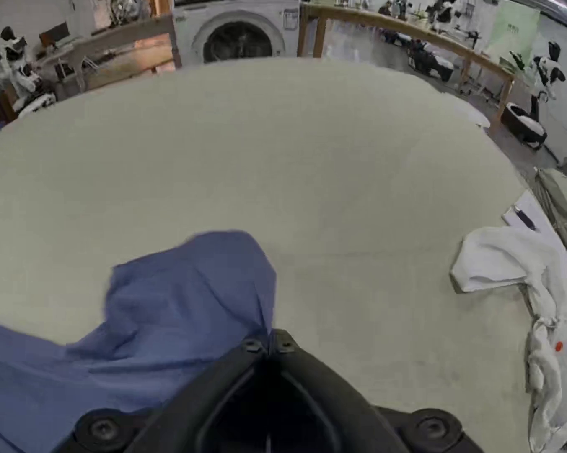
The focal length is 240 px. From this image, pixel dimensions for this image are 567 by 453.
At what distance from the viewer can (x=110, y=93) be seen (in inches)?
19.82

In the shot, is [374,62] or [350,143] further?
[374,62]

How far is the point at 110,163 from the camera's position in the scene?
0.299 metres

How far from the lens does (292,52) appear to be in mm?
985

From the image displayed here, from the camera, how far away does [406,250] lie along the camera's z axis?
233 millimetres

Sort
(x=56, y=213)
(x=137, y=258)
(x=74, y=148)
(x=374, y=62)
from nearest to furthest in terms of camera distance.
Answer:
(x=137, y=258), (x=56, y=213), (x=74, y=148), (x=374, y=62)

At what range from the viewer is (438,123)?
43.2 cm

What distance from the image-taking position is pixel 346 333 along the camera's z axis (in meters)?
0.184

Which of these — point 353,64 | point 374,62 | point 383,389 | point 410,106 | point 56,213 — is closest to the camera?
point 383,389

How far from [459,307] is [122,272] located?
1.064 feet

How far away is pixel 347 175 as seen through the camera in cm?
29.6

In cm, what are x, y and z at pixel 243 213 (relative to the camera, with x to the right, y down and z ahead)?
(-4.3, -1.4, 25.2)

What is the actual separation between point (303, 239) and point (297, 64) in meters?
0.589

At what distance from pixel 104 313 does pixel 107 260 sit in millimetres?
60

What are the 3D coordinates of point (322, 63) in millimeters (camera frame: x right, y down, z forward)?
(125, -492, 607)

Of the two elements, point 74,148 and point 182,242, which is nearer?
point 182,242

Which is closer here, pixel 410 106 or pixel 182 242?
pixel 182 242

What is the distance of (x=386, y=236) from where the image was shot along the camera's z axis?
0.242 metres

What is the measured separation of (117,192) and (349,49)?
15.723ft

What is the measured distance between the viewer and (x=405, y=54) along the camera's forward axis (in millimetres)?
3809

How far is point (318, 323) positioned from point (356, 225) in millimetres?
114

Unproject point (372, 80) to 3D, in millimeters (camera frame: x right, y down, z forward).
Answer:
(251, -403, 552)

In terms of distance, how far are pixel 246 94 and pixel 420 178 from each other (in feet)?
1.188
